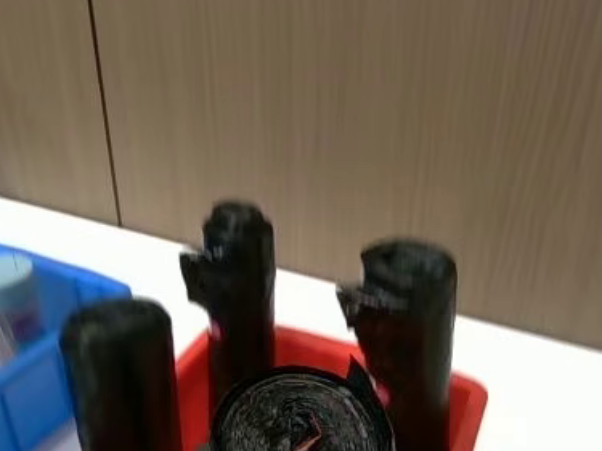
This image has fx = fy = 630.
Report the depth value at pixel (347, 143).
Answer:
~54.3 cm.
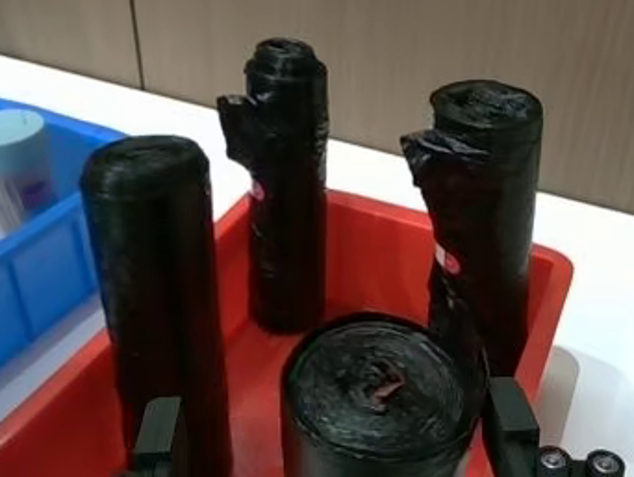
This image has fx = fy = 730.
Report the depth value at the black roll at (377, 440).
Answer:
~15.7 cm.
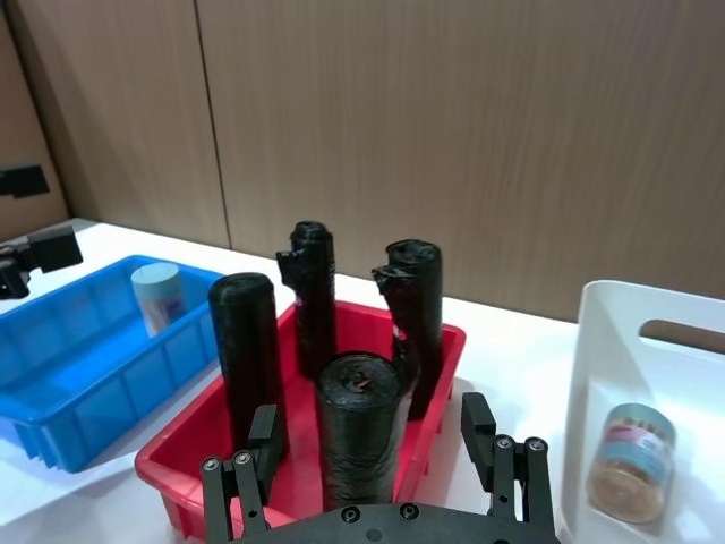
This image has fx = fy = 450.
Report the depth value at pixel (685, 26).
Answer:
~40.0 cm.
